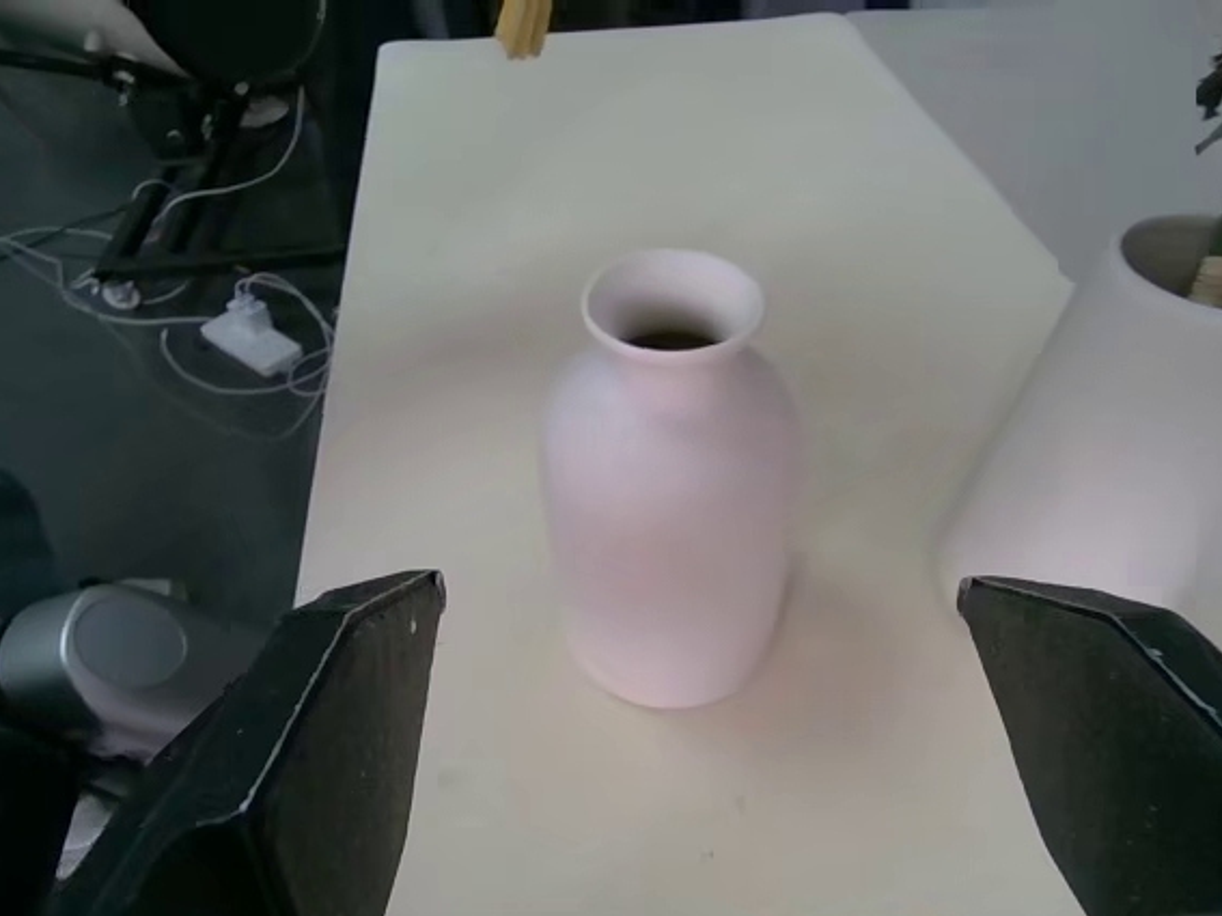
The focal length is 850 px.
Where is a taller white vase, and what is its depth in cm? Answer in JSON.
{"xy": [671, 436], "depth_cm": 21.5}
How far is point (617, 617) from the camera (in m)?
0.261
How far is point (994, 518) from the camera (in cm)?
27.9
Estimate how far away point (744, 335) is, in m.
0.209
